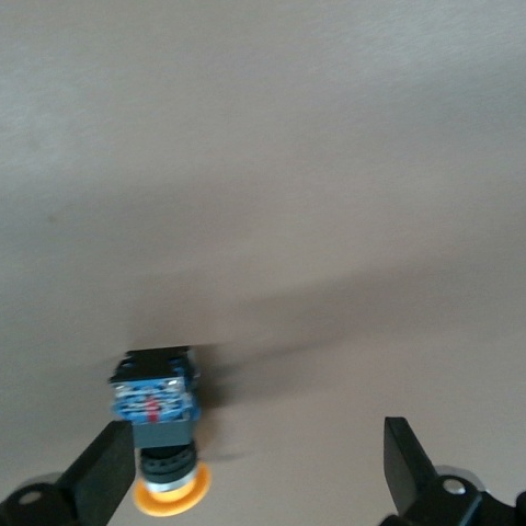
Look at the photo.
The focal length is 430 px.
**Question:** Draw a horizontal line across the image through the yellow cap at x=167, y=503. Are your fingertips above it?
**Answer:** yes

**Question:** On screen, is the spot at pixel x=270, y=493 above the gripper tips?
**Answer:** no

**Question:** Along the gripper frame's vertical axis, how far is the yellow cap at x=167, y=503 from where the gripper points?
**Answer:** 6.2 cm down

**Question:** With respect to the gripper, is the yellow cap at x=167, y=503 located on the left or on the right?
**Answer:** left

